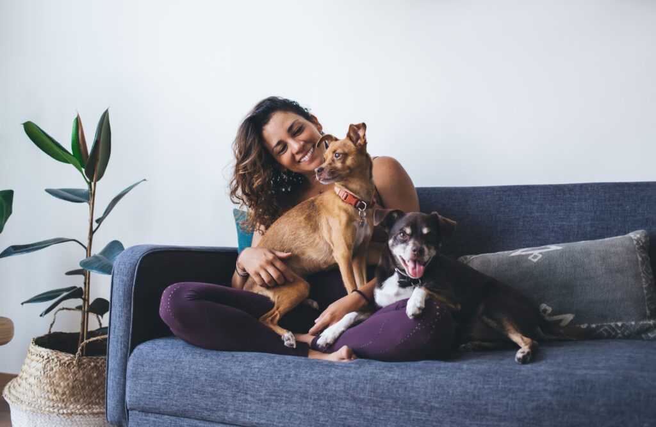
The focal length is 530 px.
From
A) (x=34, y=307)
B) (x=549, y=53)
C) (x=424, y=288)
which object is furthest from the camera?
(x=34, y=307)

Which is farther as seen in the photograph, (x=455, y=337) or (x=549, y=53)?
(x=549, y=53)

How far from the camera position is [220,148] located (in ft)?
10.5

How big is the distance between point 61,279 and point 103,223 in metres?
0.45

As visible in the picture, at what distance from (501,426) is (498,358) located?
0.25 metres

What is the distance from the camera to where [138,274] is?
6.33 feet

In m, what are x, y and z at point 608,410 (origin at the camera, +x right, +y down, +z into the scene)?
(0.64, 0.45, 1.23)

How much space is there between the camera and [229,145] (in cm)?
319

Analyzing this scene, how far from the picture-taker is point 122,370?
1865 millimetres

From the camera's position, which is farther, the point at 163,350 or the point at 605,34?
the point at 605,34

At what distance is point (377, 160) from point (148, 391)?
4.23 feet

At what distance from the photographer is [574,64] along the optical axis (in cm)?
247

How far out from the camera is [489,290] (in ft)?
5.89

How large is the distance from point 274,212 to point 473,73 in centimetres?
120

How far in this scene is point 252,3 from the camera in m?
3.17

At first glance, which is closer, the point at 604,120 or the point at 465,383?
the point at 465,383

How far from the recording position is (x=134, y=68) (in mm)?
3408

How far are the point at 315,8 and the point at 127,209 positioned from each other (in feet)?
5.61

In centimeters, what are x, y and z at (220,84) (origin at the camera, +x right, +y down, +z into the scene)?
(-65, -78, 323)

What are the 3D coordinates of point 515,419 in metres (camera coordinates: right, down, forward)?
(0.45, 0.50, 1.28)

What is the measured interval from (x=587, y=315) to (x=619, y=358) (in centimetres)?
46

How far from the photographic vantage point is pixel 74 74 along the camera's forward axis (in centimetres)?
350

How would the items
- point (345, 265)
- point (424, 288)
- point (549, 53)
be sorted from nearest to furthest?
point (424, 288) → point (345, 265) → point (549, 53)
